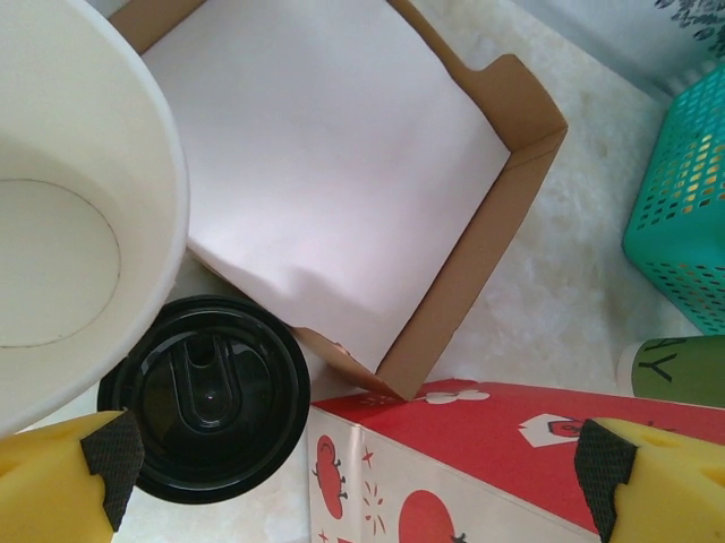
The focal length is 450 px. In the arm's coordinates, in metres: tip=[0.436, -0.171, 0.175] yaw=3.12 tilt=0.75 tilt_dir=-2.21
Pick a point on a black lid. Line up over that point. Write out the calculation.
Black lid: at (212, 384)
Where the gripper would land: (221, 380)
Offset right in the image ≈ -0.004 m
Offset up in the image ≈ -0.002 m
Image right, in the arm's axes = (cos(yaw), sin(yaw)) = (cos(3.12), sin(3.12)) = (-1.000, 0.022)
Image up, in the arm's axes = (-sin(yaw), cos(yaw)) = (-0.022, -1.000)
Move = offset right × image right + offset up × image up = -0.004 × (-1.000, 0.022) + (-0.002) × (-0.022, -1.000) = (0.004, 0.002) m
New position = tip + move = (0.436, -0.171) + (0.004, 0.002) = (0.440, -0.169) m
Distance to move = √(0.004² + 0.002²) = 0.004 m
Lined up before moving (within 0.02 m)? 0.004 < 0.02, so yes
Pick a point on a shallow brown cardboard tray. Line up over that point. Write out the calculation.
Shallow brown cardboard tray: at (522, 112)
Where the gripper would land: (221, 380)
Offset right in the image ≈ 0.183 m
Offset up in the image ≈ 0.170 m
Image right, in the arm's axes = (cos(yaw), sin(yaw)) = (cos(3.12), sin(3.12)) = (-1.000, 0.022)
Image up, in the arm's axes = (-sin(yaw), cos(yaw)) = (-0.022, -1.000)
Move = offset right × image right + offset up × image up = 0.183 × (-1.000, 0.022) + 0.170 × (-0.022, -1.000) = (-0.187, -0.166) m
New position = tip + move = (0.436, -0.171) + (-0.187, -0.166) = (0.249, -0.337) m
Distance to move = √((-0.187)² + (-0.166)²) = 0.250 m
Lined up before moving (within 0.02 m)? 0.250 ≥ 0.02, so no
